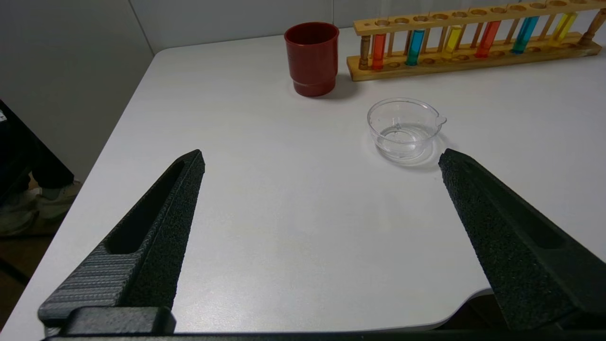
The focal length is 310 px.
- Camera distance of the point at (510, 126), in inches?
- 15.5 inches.
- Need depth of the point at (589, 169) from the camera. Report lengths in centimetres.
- 33.6 centimetres.
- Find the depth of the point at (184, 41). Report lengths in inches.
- 26.5 inches.
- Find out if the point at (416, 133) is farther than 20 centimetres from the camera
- Yep.
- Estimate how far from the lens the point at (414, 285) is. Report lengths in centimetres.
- 27.0 centimetres.
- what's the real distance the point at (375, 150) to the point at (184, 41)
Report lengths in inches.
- 20.5 inches.
